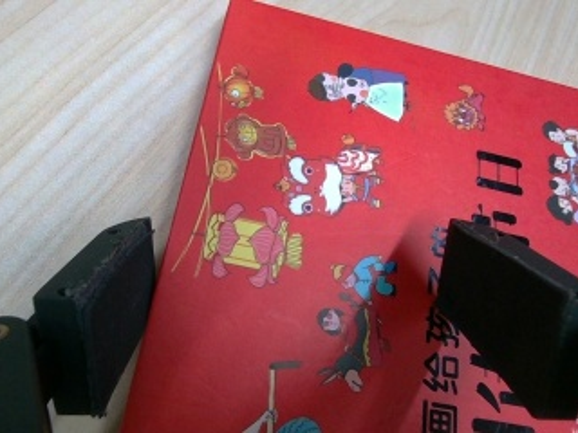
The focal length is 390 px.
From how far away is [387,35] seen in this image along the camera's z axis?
0.15 metres

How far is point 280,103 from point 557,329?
76 mm

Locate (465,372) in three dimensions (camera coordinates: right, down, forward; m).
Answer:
(0.041, 0.036, 0.093)

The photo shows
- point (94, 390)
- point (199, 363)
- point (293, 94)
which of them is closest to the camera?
point (94, 390)

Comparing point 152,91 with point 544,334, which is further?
point 152,91

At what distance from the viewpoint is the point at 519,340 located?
0.07 metres

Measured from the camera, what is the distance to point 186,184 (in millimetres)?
92

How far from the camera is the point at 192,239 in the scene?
0.09 meters

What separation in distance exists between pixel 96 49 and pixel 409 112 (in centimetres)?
9.8

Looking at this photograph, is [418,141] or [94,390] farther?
[418,141]

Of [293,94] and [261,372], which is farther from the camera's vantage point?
[293,94]

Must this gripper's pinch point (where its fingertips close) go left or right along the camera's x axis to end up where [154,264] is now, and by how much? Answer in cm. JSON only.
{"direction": "left", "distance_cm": 3.3}

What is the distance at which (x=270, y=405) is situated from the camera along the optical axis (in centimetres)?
8.3

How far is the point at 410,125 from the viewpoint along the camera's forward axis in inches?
4.33

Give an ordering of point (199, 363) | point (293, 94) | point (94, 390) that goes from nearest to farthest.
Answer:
point (94, 390)
point (199, 363)
point (293, 94)

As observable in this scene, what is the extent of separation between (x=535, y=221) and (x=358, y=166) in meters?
0.05

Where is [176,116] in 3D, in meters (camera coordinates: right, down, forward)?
(-0.035, -0.031, 0.119)

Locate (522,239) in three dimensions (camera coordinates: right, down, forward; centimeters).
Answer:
(6.1, 0.6, 10.7)

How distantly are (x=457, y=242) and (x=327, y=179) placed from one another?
0.109ft

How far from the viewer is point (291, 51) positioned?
10.9cm

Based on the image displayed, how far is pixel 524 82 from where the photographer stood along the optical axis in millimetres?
128

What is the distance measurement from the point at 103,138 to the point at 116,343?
2.66 inches

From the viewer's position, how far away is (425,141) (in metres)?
0.11

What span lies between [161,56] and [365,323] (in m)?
0.10

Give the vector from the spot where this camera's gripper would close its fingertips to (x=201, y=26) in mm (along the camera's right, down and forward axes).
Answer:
(-32, -72, 17)

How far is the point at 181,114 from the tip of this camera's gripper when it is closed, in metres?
0.05

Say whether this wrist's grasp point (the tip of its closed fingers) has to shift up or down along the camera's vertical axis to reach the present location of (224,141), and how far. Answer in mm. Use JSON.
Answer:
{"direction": "up", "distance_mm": 26}
